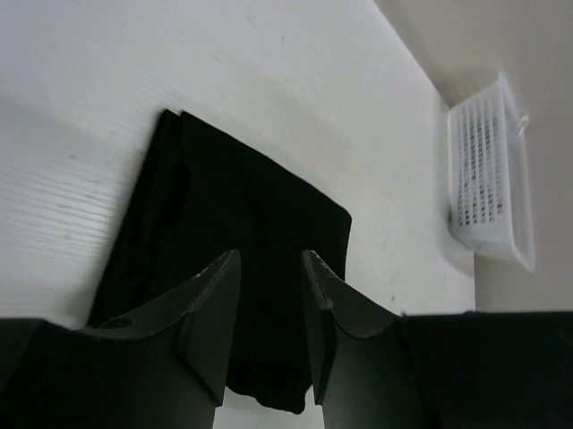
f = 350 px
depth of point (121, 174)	216 mm.
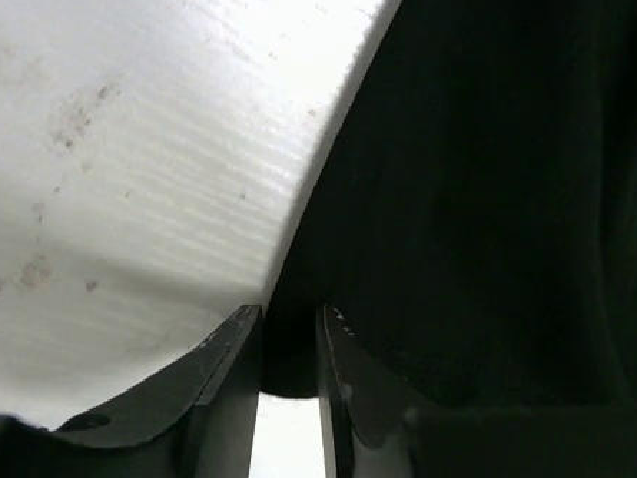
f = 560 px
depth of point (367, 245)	156 mm.
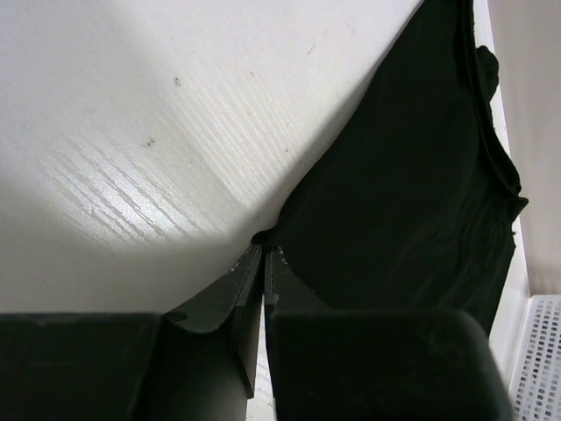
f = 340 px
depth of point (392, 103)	218 mm.
